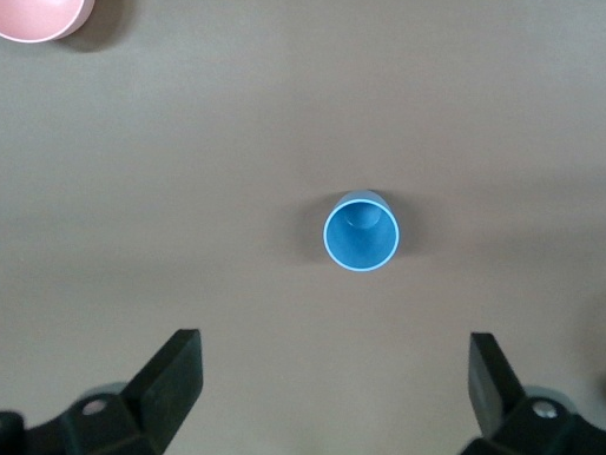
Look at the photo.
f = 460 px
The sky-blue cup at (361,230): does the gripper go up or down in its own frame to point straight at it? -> You'd move down.
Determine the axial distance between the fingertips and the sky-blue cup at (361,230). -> Something like 0.413 m.
